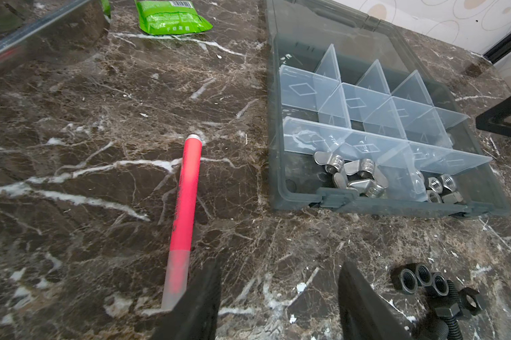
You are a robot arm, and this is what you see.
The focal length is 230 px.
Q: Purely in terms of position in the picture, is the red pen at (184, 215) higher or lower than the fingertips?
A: Higher.
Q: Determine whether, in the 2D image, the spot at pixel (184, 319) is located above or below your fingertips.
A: Below.
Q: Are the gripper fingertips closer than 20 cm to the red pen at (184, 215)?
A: Yep.
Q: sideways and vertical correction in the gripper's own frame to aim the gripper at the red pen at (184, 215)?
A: 7.5 cm to the left, 4.2 cm down.
